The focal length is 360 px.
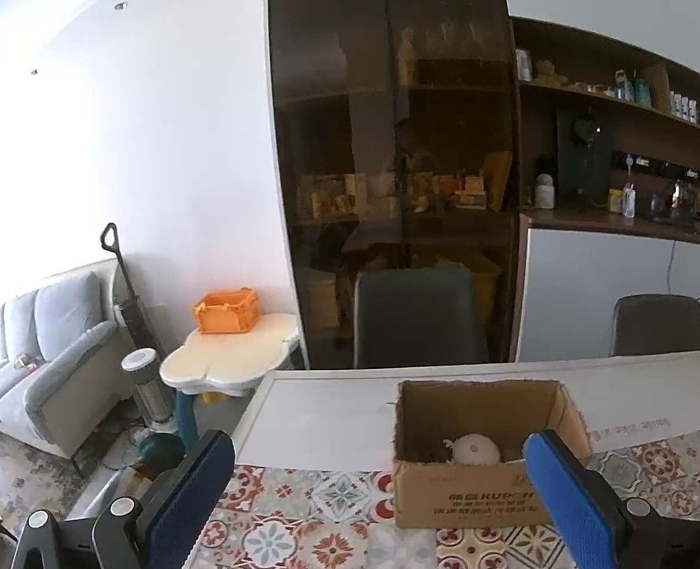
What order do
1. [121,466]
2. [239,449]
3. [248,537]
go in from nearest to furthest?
[248,537]
[239,449]
[121,466]

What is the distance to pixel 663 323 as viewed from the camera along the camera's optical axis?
66.7 cm

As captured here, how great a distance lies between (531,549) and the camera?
317 mm

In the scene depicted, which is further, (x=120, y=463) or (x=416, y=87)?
(x=120, y=463)

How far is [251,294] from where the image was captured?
166.8 cm

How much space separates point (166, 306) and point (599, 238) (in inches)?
84.23

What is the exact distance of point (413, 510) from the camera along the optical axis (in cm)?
36.7

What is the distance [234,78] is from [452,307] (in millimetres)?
1439

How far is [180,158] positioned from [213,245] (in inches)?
19.64

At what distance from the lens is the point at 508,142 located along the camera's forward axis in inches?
42.94

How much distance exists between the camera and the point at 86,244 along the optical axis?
1.839 m

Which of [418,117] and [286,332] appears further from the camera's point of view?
[286,332]

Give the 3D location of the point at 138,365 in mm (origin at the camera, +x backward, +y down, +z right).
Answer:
(-1356, 325, -958)

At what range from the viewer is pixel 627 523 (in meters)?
0.049

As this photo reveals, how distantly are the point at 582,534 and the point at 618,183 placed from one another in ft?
5.812

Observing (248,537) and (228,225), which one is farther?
(228,225)

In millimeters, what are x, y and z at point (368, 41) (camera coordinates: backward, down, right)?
(-1011, -844, 41)

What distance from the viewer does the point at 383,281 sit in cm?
106.0

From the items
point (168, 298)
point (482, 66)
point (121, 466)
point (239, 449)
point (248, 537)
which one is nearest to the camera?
point (248, 537)

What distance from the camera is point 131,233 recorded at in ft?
5.799

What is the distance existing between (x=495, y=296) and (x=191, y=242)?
148.8 centimetres

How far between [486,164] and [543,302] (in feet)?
1.794

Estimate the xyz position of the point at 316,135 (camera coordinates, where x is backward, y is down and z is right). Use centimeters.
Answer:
(-117.9, -53.0, -12.4)
